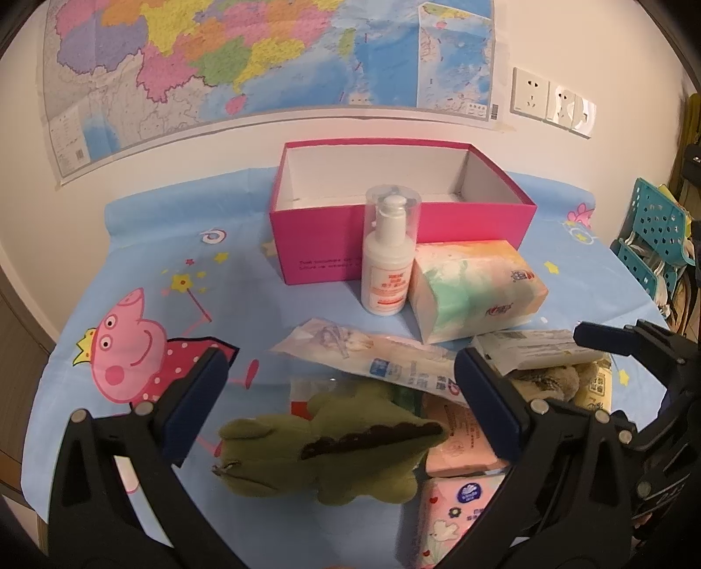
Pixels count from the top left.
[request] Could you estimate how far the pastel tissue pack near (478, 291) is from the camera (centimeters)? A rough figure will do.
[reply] Around 20 cm
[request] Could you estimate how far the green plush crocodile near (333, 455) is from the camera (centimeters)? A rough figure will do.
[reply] Around 11 cm
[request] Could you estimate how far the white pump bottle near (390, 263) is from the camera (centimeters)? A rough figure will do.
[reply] Around 21 cm
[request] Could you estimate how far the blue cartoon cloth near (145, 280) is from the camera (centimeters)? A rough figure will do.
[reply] Around 29 cm
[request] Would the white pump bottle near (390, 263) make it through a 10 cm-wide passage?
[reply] Yes
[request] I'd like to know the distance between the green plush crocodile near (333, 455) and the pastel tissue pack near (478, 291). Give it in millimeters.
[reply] Around 162 mm
